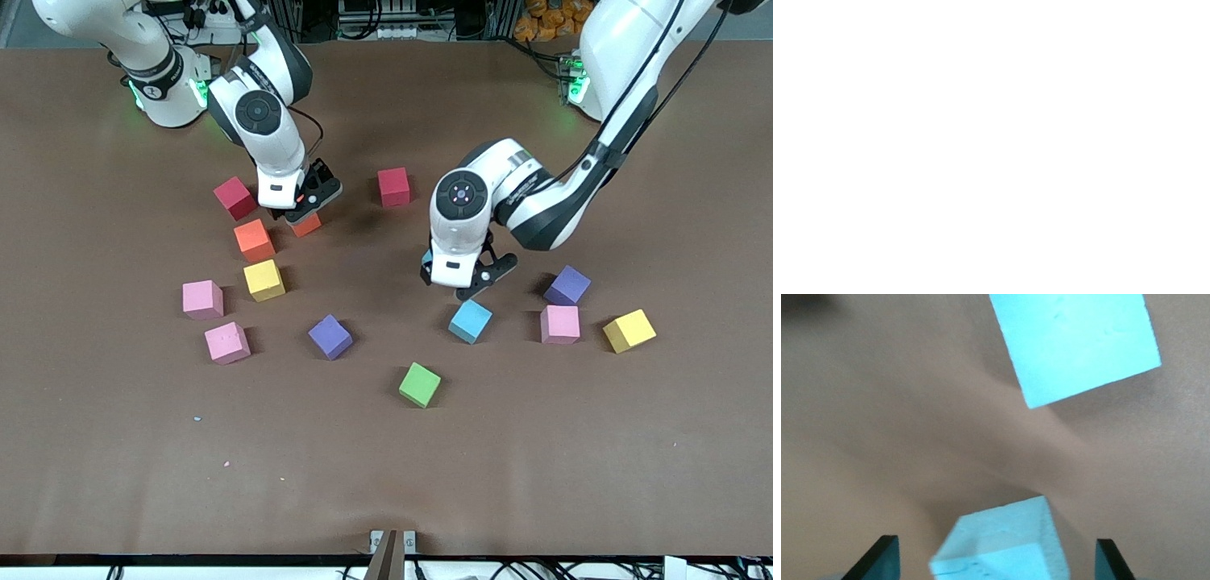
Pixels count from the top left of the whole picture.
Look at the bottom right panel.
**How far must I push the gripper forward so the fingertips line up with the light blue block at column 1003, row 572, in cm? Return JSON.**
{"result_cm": 0.7}

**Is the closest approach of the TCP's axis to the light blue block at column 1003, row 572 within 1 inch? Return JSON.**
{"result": true}

